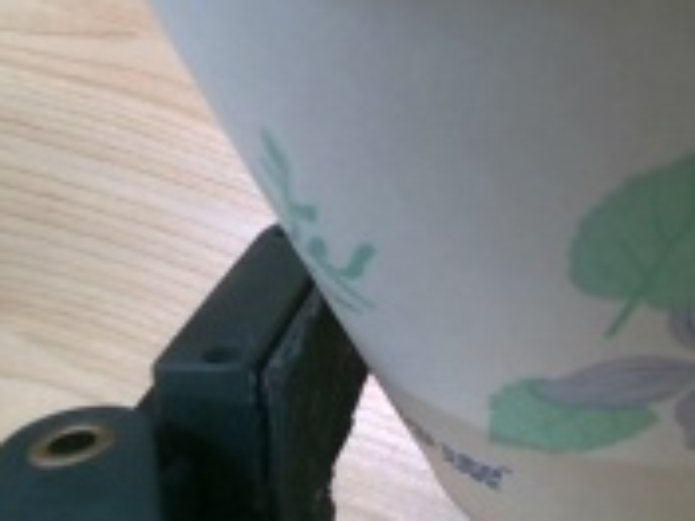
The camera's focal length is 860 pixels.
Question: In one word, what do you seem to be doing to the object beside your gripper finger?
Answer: Grasping

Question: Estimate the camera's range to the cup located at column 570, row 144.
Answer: 42 mm

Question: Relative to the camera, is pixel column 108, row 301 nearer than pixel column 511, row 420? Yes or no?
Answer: no

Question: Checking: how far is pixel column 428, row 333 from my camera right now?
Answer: 61 mm

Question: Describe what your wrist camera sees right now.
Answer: A pale cup printed with green leaves and purple petals fills much of the view, seen very close up. A black gripper finger with a rough inner pad is at the lower left, right beside the cup's edge. Behind them is a light wood-grain surface.

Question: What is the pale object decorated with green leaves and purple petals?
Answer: A paper cup

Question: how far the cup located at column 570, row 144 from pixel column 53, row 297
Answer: 191 mm

